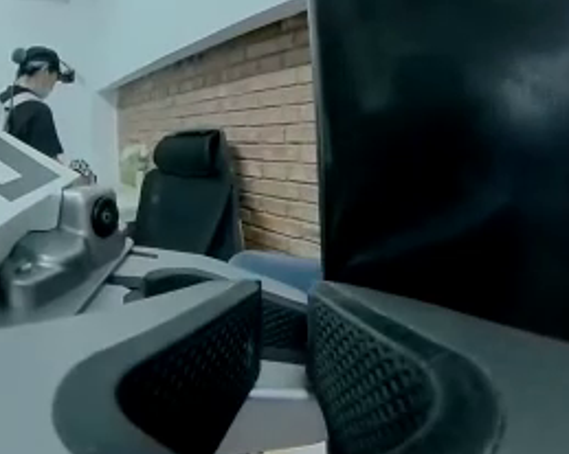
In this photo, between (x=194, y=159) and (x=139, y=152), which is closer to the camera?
(x=194, y=159)

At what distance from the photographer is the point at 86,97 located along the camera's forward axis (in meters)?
2.115

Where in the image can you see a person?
[36,97]

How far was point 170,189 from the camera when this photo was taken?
4.001 feet

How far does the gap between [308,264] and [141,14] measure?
148.4 centimetres

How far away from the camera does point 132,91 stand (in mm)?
1909

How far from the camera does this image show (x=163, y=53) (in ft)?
4.057

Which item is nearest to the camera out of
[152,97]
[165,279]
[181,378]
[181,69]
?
[181,378]

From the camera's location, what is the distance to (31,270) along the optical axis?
0.100 m

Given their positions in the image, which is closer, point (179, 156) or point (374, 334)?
point (374, 334)

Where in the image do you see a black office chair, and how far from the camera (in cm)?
(183,187), 117.6 cm

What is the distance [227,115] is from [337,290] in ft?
3.971

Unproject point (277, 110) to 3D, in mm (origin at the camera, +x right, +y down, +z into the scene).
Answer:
(-21, -366, 1012)

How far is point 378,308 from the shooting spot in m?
0.093

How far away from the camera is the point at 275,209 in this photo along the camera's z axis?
112.2cm

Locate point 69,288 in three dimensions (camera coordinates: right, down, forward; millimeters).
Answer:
(-79, 27, 116)

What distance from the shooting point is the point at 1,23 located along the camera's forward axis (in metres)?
1.640

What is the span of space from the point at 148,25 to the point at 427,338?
1.708 metres

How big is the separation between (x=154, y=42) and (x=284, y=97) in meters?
0.787
